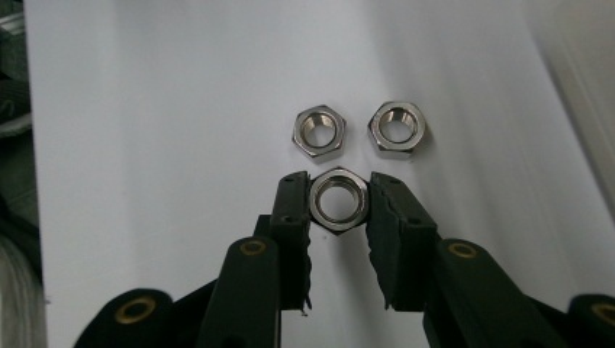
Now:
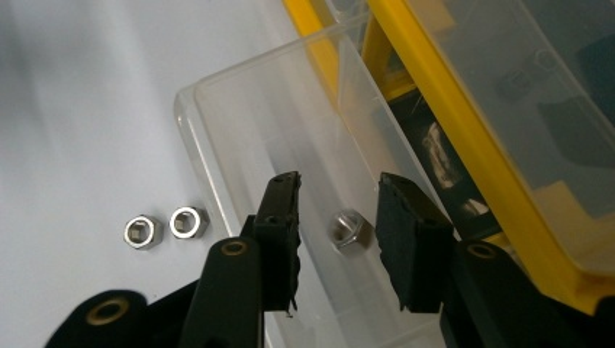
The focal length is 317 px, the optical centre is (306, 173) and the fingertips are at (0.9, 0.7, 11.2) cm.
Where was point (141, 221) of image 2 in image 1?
[325, 114]
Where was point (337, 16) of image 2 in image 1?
out of view
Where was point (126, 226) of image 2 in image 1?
[299, 120]
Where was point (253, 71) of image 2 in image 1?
out of view
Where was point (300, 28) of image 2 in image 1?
out of view
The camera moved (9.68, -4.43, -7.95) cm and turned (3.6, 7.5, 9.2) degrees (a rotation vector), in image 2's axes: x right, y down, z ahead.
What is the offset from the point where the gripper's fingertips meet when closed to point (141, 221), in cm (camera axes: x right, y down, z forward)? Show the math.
Same point in image 1: (325, 114)
Lens distortion: small
With the camera's turn undone = (325, 114) rotated by (-3.6, -7.5, -9.2) degrees = (276, 135)
Parallax in x = 276 − 141 = 135 px
Pixels from centre = 276 − 306 = -30 px
Depth = (focal length × move right − pixels from centre × move ahead) ÷ parallax = (317 × 9.68 − (-30) × (-7.95)) ÷ 135 = (3068.56 − 238.5) ÷ 135 = 2830.06 ÷ 135 = 21.0 cm
Right of the camera = (x − centre x) × depth ÷ focal length = (141 − 306) × 21.0 ÷ 317 = -10.9 cm
Down from the camera = (y − centre y) × depth ÷ focal length = (221 − 173) × 21.0 ÷ 317 = 3.2 cm
Offset = (right, down, depth) − fingertips = (-10.9, 3.2, 21.0) − (0.9, 0.7, 11.2) = (-11.8, 2.5, 9.8) cm
Between the fingers? no
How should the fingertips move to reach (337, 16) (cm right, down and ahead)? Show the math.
Same point in image 1: out of view, so can't triangulate
Estimated depth ≈ 14.4 cm
Right of the camera = (x − centre x) × depth ÷ focal length = (337 − 306) × 14.4 ÷ 317 = 1.4 cm
Down from the camera = (y − centre y) × depth ÷ focal length = (16 − 173) × 14.4 ÷ 317 = -7.1 cm
Offset = (right, down, depth) − fingertips = (1.4, -7.1, 14.4) − (0.9, 0.7, 11.2) = (0.5, -7.8, 3.2) cm
Between the fingers? no
